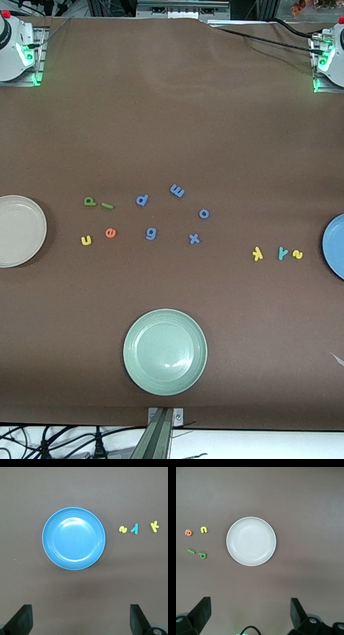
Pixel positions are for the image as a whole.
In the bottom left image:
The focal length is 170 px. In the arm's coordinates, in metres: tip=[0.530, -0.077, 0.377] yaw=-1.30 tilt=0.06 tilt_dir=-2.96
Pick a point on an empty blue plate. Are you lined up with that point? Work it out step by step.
Empty blue plate: pixel (74, 538)
Going straight down, the gripper lands at: (89, 547)
Error right in the image ≈ -0.048 m
Error up in the image ≈ 0.028 m
Image right, in the arm's axes = (cos(yaw), sin(yaw)) = (cos(-1.30), sin(-1.30)) = (0.267, -0.964)
Image up, in the arm's axes = (-sin(yaw), cos(yaw)) = (0.964, 0.267)
Move = error right × image right + error up × image up = -0.048 × (0.267, -0.964) + 0.028 × (0.964, 0.267) = (0.014, 0.054) m
New position = tip + move = (0.530, -0.077) + (0.014, 0.054) = (0.544, -0.023) m
Distance to move = √(0.014² + 0.054²) = 0.056 m
Lined up (within 0.02 m)? 0.056 ≥ 0.02, so no
